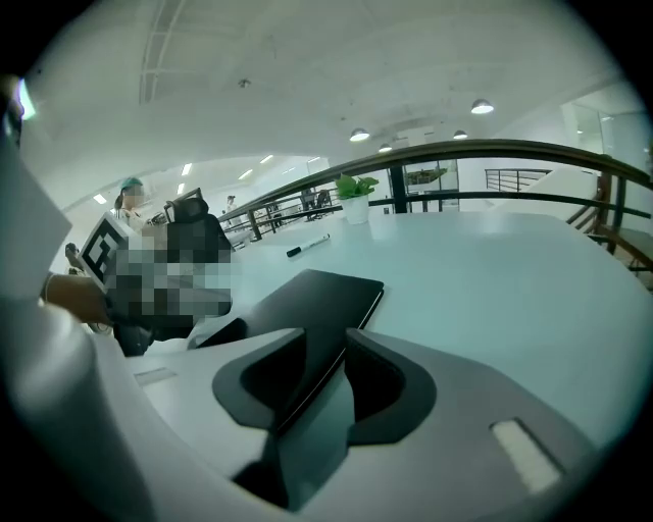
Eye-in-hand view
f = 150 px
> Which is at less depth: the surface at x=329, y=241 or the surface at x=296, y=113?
The surface at x=329, y=241.
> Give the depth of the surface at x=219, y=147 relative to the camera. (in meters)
~2.21 m.
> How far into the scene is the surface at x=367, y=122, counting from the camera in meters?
~4.30 m.
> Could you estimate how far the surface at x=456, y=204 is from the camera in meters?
~5.53 m.
